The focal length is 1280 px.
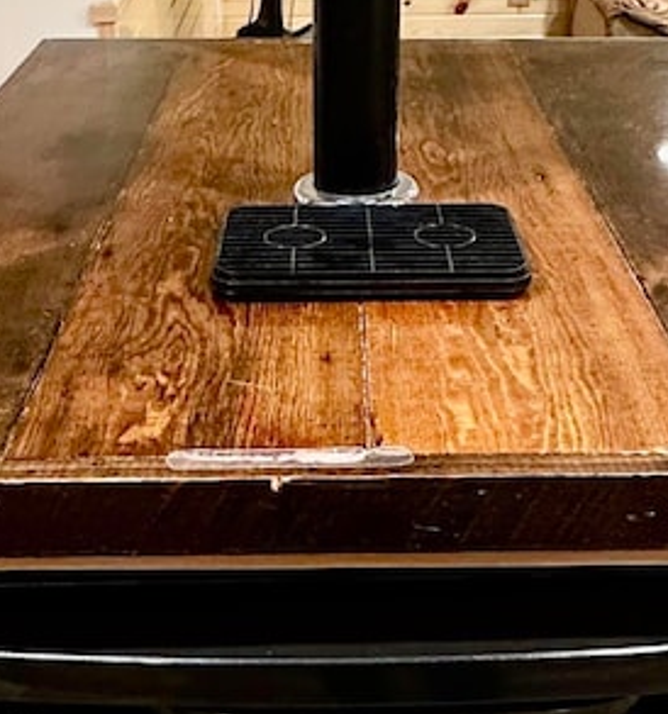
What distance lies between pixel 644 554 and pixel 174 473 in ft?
0.93

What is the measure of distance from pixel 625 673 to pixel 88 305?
42 cm

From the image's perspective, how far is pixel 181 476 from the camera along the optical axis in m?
0.69

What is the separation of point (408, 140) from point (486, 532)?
1.95 ft

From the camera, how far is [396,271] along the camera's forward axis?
0.90 m

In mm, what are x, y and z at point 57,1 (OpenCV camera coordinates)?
(-450, -578, 2026)

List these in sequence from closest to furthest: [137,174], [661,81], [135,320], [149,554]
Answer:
[149,554], [135,320], [137,174], [661,81]

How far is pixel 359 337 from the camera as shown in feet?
2.75

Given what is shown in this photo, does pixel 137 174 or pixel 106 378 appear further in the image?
pixel 137 174

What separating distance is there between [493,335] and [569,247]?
0.17 metres

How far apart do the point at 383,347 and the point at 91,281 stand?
232 millimetres

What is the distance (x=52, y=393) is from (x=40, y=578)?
0.11m

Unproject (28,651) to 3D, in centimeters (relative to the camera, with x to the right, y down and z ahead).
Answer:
(-18, 17, 75)

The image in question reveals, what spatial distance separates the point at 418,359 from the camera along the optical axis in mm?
811

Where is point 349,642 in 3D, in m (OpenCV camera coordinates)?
(0.01, 0.16, 0.75)

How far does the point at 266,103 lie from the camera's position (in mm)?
1332

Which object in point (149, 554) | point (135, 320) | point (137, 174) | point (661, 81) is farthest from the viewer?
point (661, 81)

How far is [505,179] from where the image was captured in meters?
1.12

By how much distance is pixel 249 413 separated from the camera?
749mm

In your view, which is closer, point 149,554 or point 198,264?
point 149,554

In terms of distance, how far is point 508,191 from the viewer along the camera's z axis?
1089mm

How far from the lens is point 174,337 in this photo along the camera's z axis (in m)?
0.84
